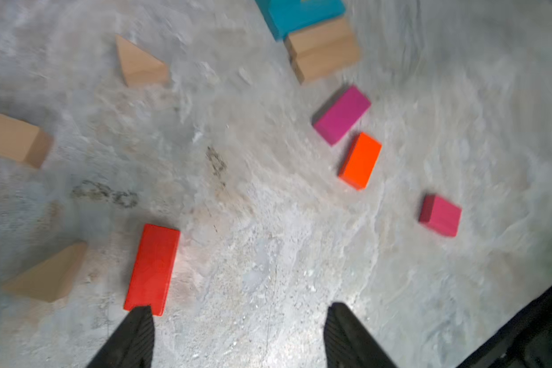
<question>Is the small orange block located at (356, 171) positioned to the left of the end effector? (Y/N)</question>
<answer>N</answer>
<question>To close up the space between the gripper and the pink-red block located at (439, 212), which way should the gripper move sideways?</question>
<answer>right</answer>
